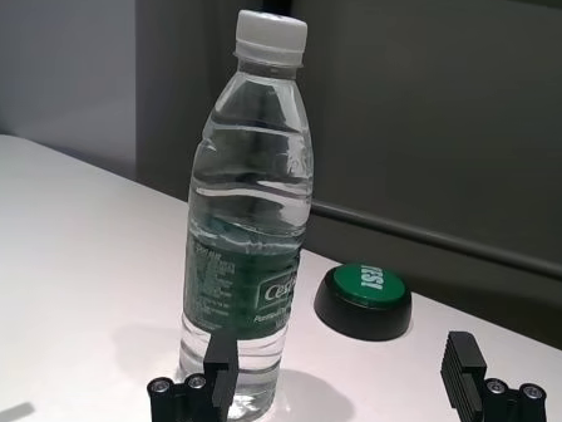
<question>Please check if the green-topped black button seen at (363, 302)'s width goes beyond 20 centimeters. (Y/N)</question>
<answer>N</answer>
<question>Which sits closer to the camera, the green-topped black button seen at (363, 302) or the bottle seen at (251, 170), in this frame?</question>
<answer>The bottle</answer>
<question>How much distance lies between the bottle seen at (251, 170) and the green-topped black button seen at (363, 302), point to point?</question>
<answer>201 millimeters</answer>
